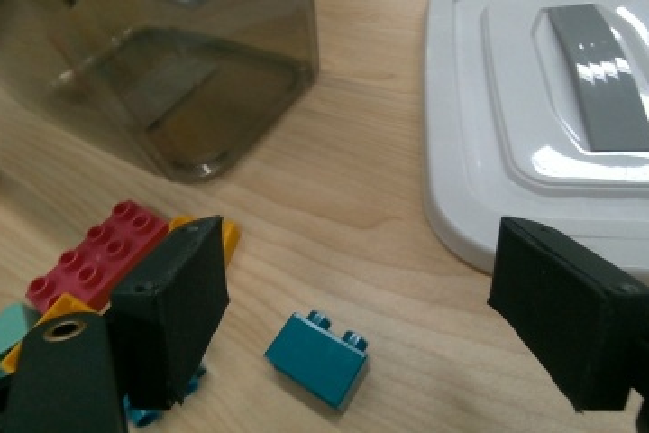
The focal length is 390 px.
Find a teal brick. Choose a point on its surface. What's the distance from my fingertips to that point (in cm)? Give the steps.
Where the fingertips would meet: pixel (357, 239), depth ≈ 11.2 cm
Teal brick: pixel (318, 358), depth ≈ 13.3 cm
Ahead = object depth - fingertip depth = 13.3 - 11.2 = 2.1 cm
Right of the fingertips ≈ -1.2 cm
Down from the fingertips ≈ 4.2 cm
Straight-line distance = √(ahead² + right² + down²) = √(2.1² + (-1.2)² + 4.2²) = 4.8 cm
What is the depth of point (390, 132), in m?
0.214
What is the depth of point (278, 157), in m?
0.216
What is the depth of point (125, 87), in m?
0.153
